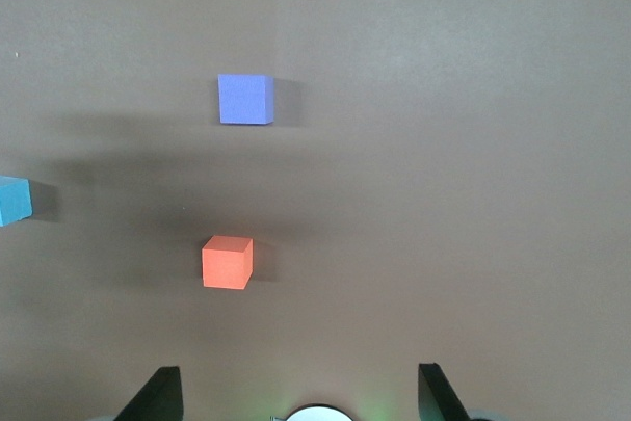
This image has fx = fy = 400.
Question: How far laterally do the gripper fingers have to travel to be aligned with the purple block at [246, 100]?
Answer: 0.088 m left

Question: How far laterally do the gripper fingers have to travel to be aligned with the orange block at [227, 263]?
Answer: 0.131 m left

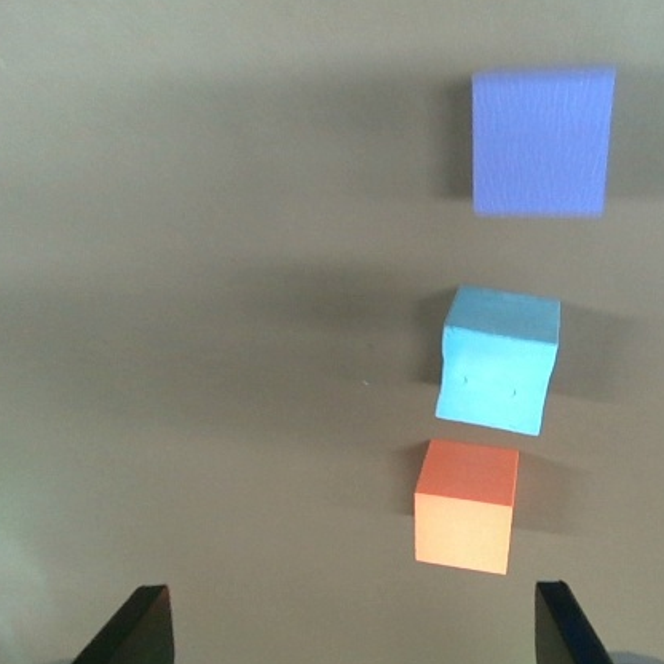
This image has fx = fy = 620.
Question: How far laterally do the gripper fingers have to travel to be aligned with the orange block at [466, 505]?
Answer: 0.058 m right

